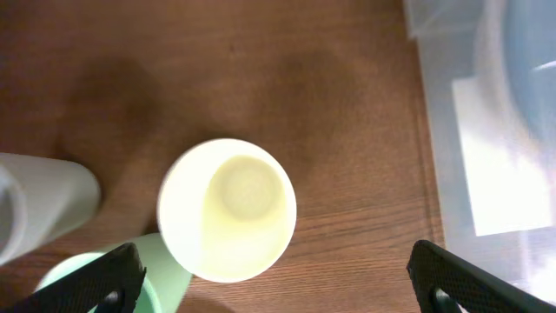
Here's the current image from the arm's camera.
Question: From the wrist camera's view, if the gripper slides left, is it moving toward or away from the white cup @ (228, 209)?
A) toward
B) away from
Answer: A) toward

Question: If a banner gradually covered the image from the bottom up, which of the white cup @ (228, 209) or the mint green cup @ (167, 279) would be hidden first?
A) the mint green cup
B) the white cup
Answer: A) the mint green cup

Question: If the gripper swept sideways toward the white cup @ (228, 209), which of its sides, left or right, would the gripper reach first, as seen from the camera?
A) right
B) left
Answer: A) right

